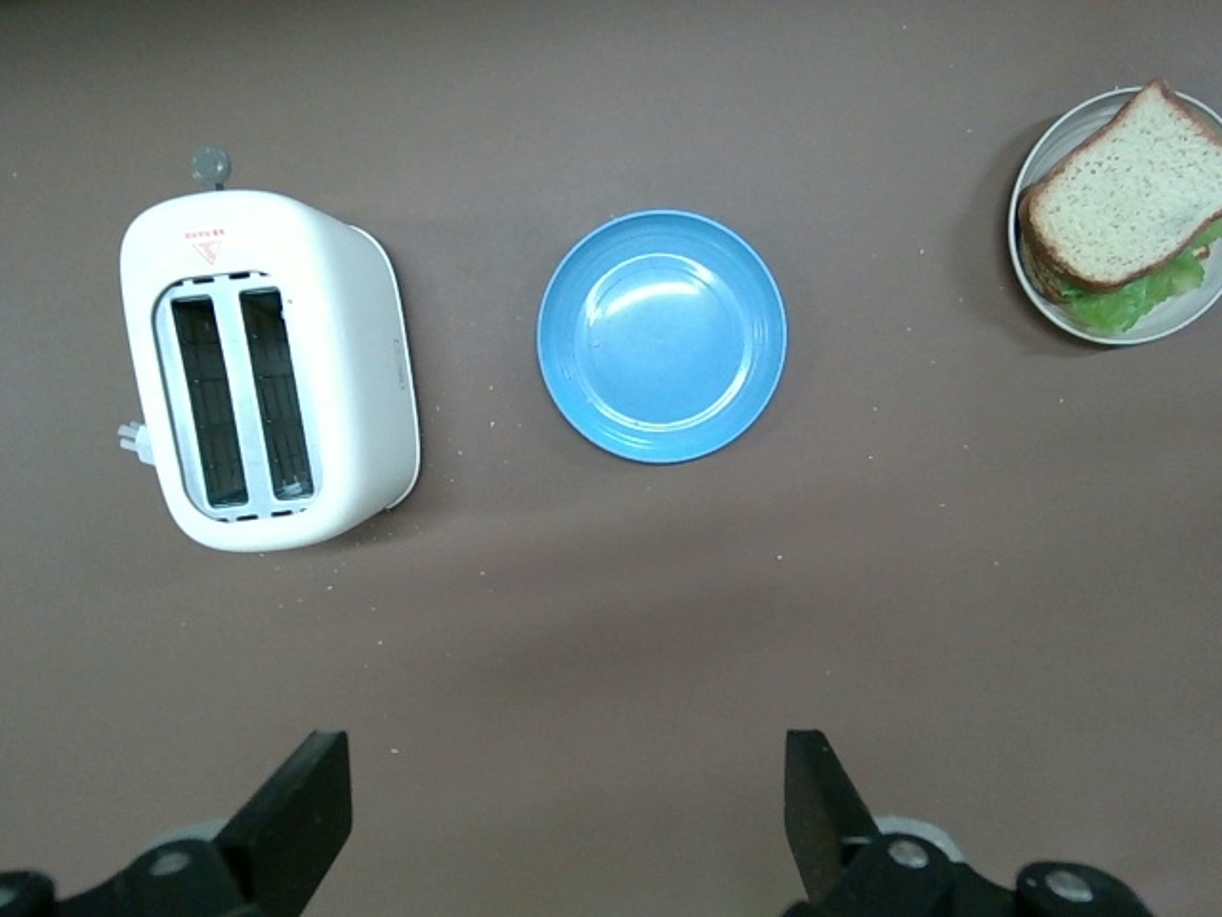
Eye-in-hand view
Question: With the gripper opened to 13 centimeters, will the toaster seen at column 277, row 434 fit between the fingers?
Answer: no

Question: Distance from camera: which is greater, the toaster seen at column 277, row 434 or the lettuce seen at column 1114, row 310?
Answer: The lettuce lies farther out.

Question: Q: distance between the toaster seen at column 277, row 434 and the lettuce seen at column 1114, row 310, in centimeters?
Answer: About 63.2 centimeters apart.

